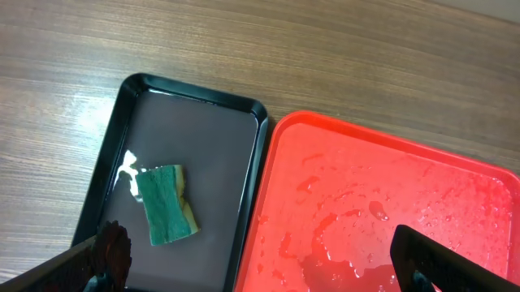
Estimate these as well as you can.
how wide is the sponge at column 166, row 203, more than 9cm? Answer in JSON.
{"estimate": false}
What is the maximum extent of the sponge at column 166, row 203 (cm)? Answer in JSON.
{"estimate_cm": 9.0}
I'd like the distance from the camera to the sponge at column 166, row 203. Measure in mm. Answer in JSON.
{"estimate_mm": 314}
